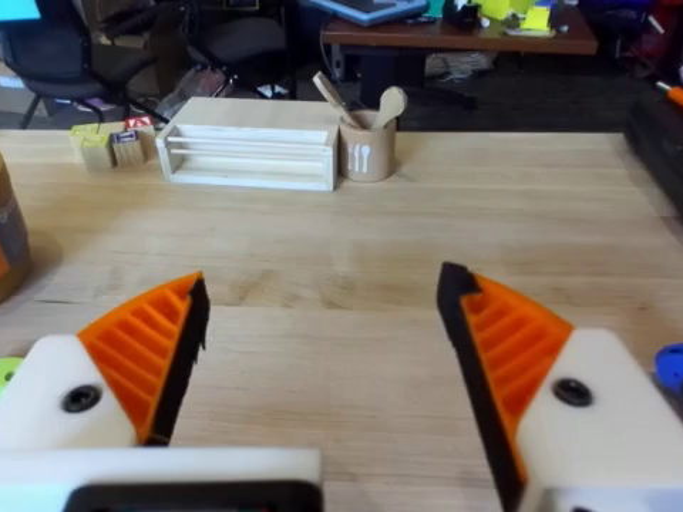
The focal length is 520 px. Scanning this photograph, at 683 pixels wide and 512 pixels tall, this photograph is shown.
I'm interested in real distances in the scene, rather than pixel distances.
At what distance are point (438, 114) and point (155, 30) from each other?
4.269 ft

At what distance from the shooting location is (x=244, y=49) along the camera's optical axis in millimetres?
2046

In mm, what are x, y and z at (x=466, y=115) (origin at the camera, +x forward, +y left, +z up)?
(2309, -542, 616)

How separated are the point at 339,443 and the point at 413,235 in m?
0.217

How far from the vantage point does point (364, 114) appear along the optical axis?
542 mm

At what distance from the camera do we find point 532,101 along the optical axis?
2.428m

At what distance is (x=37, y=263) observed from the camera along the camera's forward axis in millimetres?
438

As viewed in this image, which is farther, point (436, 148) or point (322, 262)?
point (436, 148)

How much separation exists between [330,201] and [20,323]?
11.37 inches

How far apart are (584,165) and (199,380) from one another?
18.18 inches

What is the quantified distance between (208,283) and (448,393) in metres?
0.206

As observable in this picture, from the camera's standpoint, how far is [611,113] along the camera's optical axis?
93.37 inches

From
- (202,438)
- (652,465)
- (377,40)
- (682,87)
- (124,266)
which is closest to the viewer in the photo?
(652,465)

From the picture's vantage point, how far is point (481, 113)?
2338 millimetres

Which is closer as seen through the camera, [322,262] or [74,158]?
[322,262]

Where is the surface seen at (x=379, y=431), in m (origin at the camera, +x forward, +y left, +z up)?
(0.328, -0.023, -0.110)

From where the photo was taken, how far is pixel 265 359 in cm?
36.7

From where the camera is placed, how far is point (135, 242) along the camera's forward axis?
1.515 ft

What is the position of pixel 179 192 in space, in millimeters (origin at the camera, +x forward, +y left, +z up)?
(524, 165, 65)

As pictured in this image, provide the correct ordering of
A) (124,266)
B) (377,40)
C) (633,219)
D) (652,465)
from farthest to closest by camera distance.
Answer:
(377,40)
(633,219)
(124,266)
(652,465)

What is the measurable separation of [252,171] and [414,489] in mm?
359

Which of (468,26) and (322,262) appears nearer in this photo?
(322,262)

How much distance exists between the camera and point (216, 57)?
2022 mm
